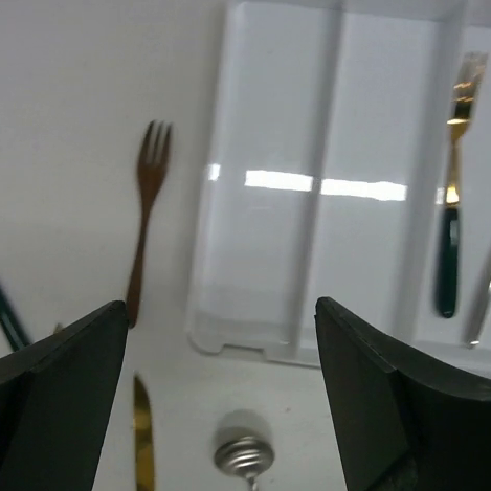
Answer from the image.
Q: If this photo were rotated 180 degrees, would the dark green handle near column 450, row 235 end up right of centre?
a) yes b) no
A: b)
Q: In the camera view, which side of the dark green handle, right or left, faces away from the gripper?
a) left b) right
A: b)
